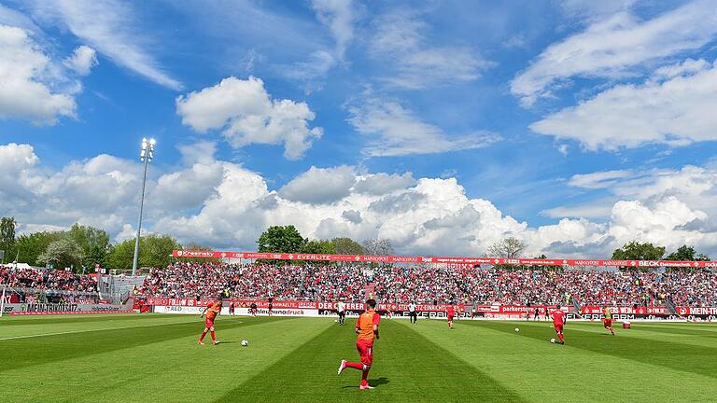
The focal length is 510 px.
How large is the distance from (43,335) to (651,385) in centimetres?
2420

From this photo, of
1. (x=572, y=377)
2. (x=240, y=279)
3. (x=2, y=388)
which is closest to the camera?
(x=2, y=388)

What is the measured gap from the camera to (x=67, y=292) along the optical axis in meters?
58.5

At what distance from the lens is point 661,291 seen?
6944 cm

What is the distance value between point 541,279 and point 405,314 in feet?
82.4

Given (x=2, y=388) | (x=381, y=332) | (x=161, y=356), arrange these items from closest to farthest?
(x=2, y=388) → (x=161, y=356) → (x=381, y=332)

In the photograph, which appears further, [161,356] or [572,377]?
[161,356]

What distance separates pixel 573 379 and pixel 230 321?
3183 centimetres

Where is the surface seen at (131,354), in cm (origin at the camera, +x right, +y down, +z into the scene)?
(-750, 506, 1688)

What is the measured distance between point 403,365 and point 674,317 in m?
62.2

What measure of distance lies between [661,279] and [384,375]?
7509 cm

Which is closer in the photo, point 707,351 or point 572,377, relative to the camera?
point 572,377

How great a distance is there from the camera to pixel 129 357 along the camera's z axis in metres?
16.1

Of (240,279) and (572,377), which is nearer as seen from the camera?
(572,377)

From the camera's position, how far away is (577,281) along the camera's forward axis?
73500 millimetres

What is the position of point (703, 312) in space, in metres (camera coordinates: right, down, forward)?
(42.68, 13.69, 63.31)

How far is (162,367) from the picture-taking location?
1431 centimetres

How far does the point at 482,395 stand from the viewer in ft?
36.4

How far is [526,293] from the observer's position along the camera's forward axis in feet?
229

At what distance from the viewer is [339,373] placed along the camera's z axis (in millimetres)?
12281

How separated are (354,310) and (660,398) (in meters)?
51.7

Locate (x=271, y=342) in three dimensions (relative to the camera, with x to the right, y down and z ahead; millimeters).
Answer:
(-3758, 6089, 22031)

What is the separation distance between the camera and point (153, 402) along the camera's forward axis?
9.76 metres
